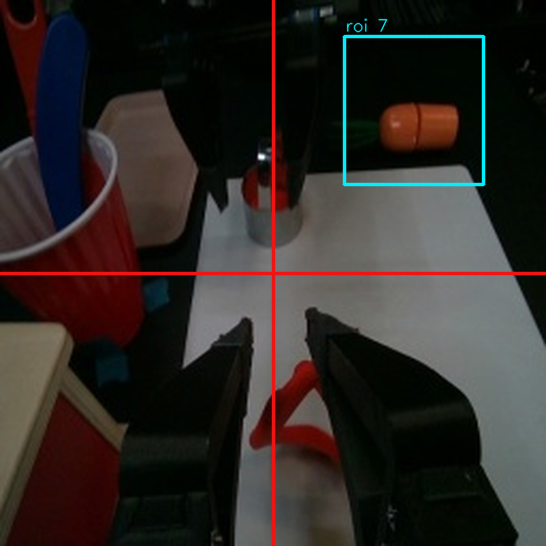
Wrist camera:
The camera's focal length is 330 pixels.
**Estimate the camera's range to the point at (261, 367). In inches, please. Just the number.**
10.0

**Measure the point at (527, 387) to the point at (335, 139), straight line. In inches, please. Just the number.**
10.2

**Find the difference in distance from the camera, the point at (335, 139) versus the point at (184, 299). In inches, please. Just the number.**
3.7

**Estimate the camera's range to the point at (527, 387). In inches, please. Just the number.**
9.1

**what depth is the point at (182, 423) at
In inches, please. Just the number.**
2.9

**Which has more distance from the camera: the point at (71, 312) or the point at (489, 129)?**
point at (489, 129)

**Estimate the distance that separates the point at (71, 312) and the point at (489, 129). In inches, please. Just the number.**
17.6

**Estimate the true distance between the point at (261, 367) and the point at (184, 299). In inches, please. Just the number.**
3.4

